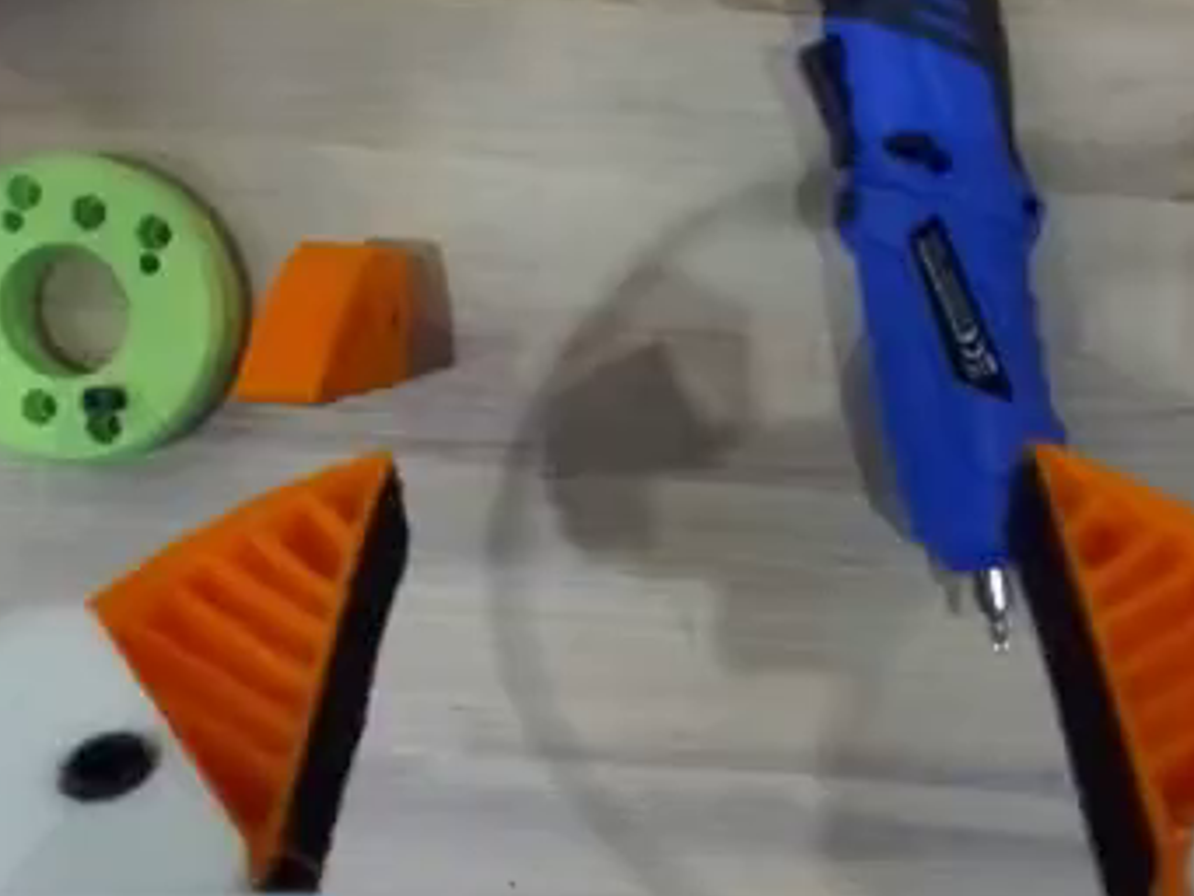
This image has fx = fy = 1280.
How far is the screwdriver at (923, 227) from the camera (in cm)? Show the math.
Physical size ~ 5.5 cm
Edge pixels: (841, 240), (1042, 209)
Size in the image = sqrt((1042 - 841)**2 + (240 - 209)**2) = 203 px
Distance from the camera = focal length * physical size / size in the image = 1280 * 5.5 / 203 = 34.7 cm
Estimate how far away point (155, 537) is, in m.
0.389
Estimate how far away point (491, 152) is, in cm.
37.5
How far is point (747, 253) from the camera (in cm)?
37.6
